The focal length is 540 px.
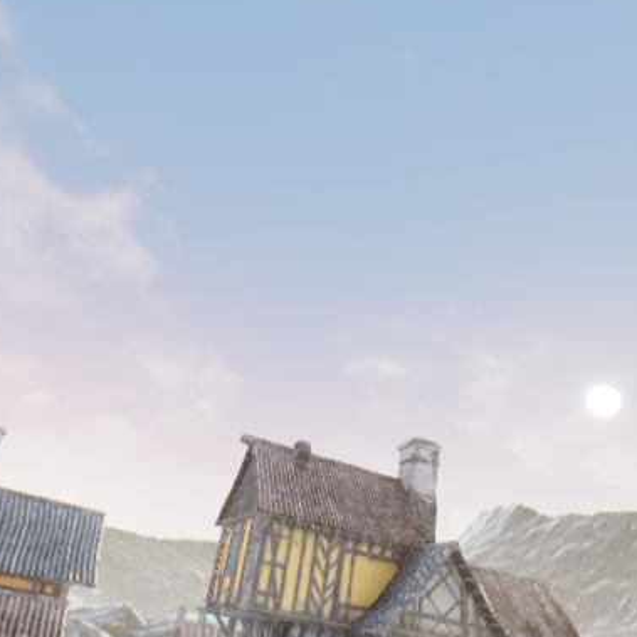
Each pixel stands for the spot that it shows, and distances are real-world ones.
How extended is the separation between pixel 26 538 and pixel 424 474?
640 inches

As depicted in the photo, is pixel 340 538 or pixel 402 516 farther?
pixel 402 516

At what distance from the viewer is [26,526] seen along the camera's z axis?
69.0 ft

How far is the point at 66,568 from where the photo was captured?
2044 centimetres

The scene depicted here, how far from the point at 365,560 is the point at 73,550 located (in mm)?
12073

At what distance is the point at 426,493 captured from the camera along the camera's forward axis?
22.1m

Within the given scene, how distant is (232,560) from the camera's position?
59.6 feet

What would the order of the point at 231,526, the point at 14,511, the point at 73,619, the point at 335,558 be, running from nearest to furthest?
the point at 335,558 < the point at 231,526 < the point at 14,511 < the point at 73,619

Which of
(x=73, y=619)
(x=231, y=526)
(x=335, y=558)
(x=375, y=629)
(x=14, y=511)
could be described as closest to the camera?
(x=375, y=629)

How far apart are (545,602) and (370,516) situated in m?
8.68

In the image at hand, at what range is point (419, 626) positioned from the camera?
16.3m

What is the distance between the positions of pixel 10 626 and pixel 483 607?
1481cm

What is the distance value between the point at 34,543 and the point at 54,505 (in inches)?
86.3

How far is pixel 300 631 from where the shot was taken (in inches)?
668

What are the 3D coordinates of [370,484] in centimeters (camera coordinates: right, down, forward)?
(216, 710, 2155)

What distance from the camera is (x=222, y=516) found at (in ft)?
69.0

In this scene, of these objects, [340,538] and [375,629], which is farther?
[340,538]

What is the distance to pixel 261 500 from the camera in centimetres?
1762

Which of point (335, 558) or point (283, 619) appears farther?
point (335, 558)

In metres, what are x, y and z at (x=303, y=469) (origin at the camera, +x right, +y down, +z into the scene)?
(-0.56, 6.10, 20.38)

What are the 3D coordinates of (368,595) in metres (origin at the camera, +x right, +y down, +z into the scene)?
(1.77, 9.84, 17.92)

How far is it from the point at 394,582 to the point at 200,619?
261 inches

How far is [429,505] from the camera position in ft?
71.9
